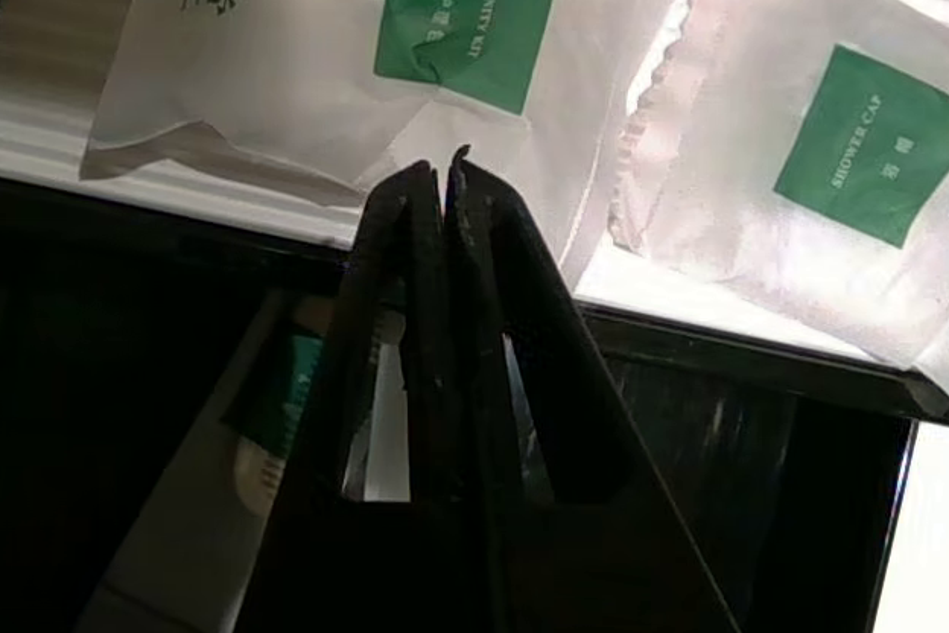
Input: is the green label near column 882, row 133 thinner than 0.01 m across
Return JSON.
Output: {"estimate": false}
